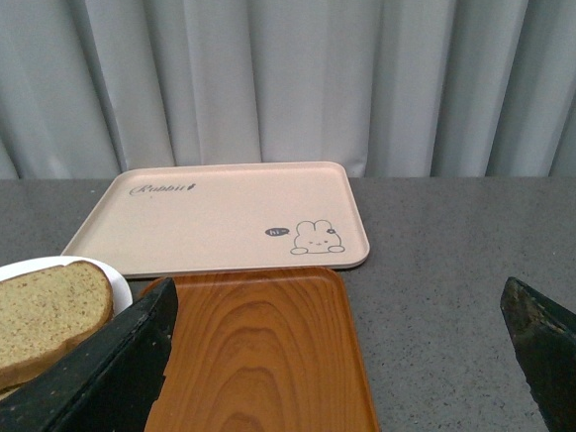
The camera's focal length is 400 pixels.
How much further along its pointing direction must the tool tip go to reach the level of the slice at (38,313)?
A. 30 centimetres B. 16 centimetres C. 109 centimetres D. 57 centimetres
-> B
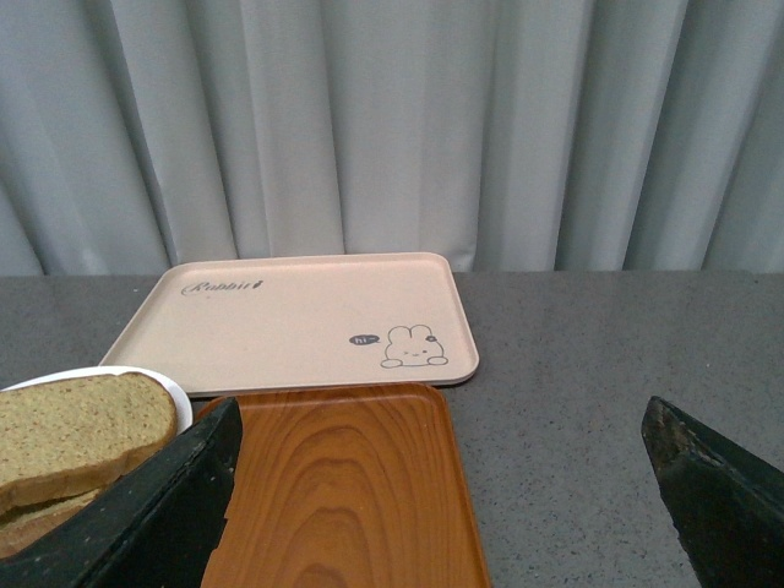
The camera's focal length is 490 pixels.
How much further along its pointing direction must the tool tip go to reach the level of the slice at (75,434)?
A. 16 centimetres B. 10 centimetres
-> A
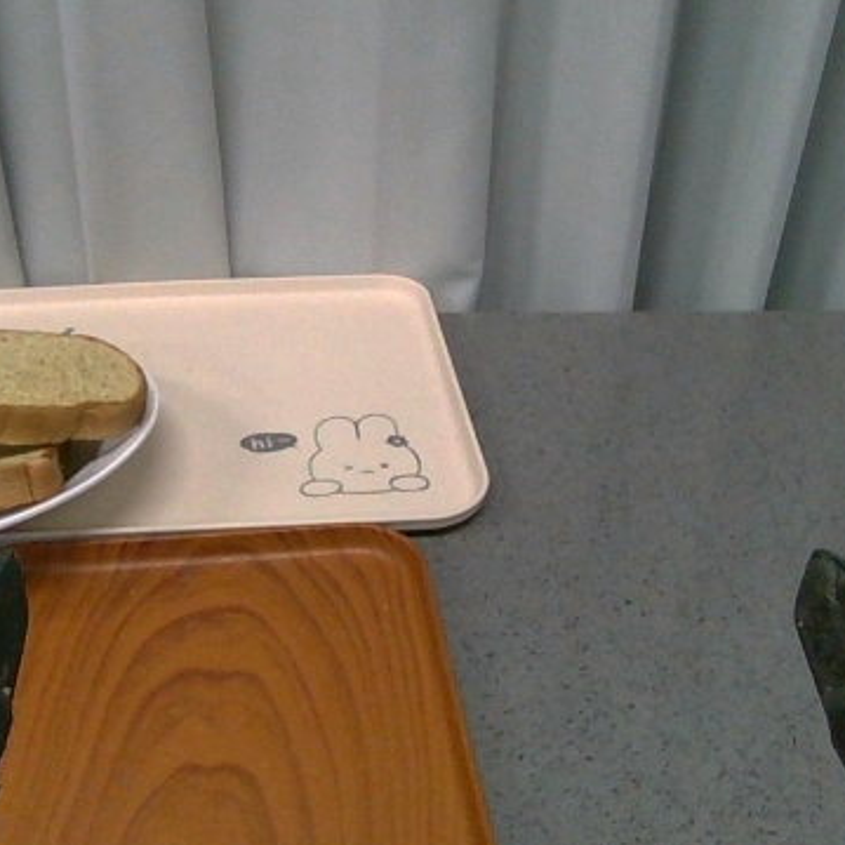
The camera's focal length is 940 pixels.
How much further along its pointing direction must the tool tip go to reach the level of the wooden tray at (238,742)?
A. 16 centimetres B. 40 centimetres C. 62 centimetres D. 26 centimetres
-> A
